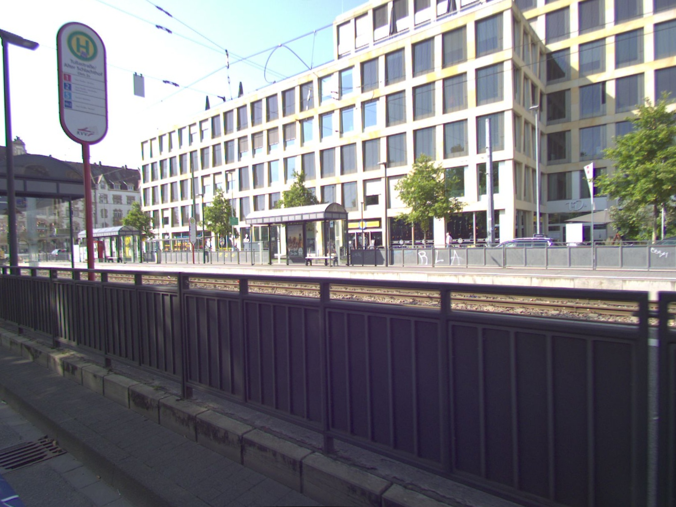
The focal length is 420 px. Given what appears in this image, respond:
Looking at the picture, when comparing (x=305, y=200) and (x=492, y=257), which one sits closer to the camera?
(x=492, y=257)

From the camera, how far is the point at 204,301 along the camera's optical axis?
26.3 feet

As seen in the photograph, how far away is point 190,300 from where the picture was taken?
805cm

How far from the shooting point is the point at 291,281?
56.3ft

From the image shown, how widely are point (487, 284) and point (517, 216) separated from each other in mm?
25966

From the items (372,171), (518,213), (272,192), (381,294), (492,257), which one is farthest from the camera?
(272,192)

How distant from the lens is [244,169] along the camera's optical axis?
5224 cm

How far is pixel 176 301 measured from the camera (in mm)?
8169

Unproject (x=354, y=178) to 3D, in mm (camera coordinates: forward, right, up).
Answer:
(41912, 1607, 7193)

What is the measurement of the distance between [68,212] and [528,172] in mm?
37203

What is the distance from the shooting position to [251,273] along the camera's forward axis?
60.9 ft

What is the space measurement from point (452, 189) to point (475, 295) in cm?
1969

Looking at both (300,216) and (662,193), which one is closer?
(300,216)

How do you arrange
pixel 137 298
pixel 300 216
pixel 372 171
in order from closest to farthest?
pixel 137 298 < pixel 300 216 < pixel 372 171

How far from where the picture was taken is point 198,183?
5801 centimetres

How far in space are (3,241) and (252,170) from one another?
46.6 meters

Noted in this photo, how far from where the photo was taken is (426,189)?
29307mm

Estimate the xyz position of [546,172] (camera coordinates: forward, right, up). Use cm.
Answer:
(4169, 1987, 754)

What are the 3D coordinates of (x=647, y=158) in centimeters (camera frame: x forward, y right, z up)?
(2384, 1655, 499)

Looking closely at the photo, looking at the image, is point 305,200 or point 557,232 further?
point 557,232

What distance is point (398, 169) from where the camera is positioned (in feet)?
128

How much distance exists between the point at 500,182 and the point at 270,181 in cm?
2651

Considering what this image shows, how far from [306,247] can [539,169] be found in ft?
91.8
